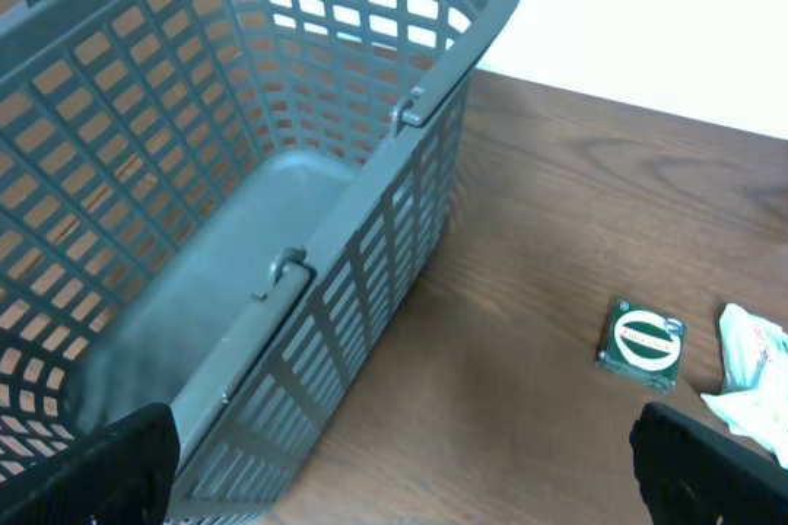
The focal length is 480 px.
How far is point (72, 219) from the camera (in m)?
0.37
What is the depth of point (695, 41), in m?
0.53
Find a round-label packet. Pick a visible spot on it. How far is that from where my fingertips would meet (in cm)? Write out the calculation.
Where the fingertips would meet: pixel (396, 431), depth ≈ 9.5 cm
Round-label packet: pixel (642, 346), depth ≈ 41.6 cm
Ahead = object depth - fingertip depth = 41.6 - 9.5 = 32.1 cm
Right of the fingertips ≈ 21.4 cm
Down from the fingertips ≈ 3.9 cm
Total distance = sqrt(ahead^2 + right^2 + down^2) = sqrt(32.1^2 + 21.4^2 + 3.9^2) = 38.8 cm
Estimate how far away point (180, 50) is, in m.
0.39
